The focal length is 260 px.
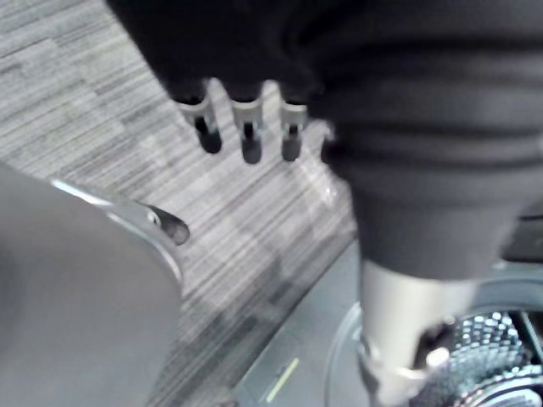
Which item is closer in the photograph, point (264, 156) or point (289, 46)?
point (289, 46)

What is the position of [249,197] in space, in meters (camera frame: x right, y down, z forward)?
(-0.071, -0.027, 0.621)

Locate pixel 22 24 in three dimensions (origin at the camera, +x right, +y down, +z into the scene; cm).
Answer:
(-47.0, -33.9, 45.4)

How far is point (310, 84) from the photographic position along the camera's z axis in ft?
0.213

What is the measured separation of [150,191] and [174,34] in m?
0.508

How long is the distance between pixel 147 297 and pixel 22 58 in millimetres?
607

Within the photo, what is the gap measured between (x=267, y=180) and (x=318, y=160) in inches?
6.70

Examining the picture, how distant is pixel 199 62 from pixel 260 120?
81 millimetres

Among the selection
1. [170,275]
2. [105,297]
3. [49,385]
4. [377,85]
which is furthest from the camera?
[170,275]

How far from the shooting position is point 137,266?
0.394 ft

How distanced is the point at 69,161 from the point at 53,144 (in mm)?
38

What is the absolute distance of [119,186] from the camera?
1.650ft

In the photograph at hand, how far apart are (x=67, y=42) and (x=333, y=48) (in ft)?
2.184

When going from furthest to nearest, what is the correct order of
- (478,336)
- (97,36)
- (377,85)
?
1. (97,36)
2. (478,336)
3. (377,85)

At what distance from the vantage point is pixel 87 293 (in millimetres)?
95

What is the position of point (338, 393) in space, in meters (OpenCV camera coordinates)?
(0.096, 0.294, 0.405)

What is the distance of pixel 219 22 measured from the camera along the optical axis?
0.067 metres

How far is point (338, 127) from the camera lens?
5.6cm

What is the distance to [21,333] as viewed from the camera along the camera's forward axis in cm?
7.7

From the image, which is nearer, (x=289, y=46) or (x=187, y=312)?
(x=289, y=46)

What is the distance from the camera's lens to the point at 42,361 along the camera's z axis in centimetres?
8.0

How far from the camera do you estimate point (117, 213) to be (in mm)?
143
